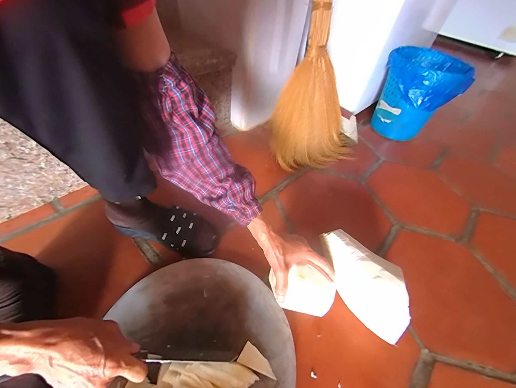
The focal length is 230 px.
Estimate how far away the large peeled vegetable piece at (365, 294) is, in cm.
41.1
